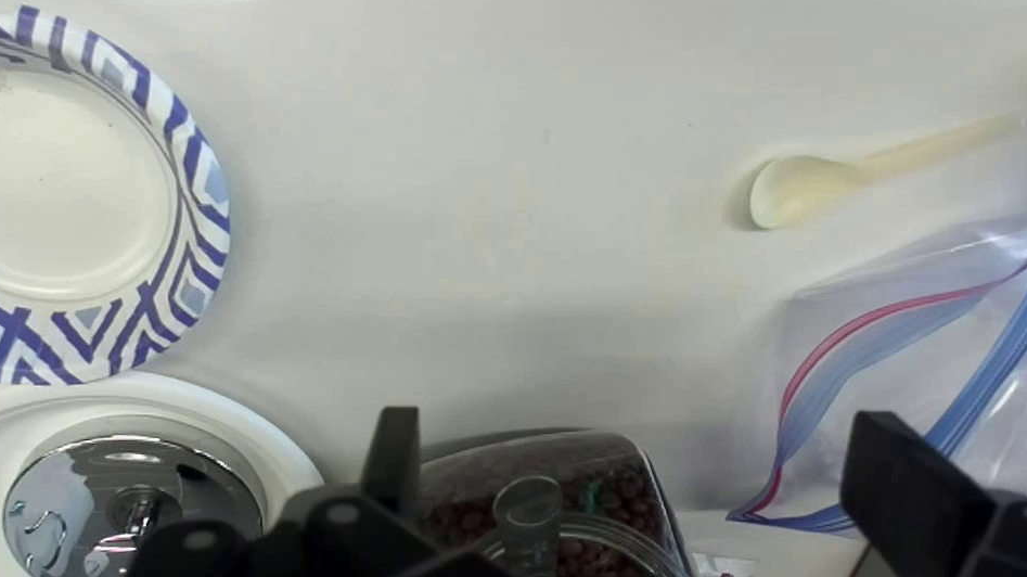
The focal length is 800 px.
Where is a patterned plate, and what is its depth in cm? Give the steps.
Location: (3, 191)
Endpoints: (4, 14), (4, 382)
Apparent size = 382 − 14 = 368 px
Real size ≈ 14.5 cm
Distance from the camera = focal length × real size ÷ apparent size = 800 × 14.5 ÷ 368 = 31.5 cm
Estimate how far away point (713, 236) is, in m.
0.396
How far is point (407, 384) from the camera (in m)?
0.415
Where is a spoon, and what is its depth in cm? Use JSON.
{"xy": [804, 182], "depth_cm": 37.9}
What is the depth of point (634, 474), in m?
0.372
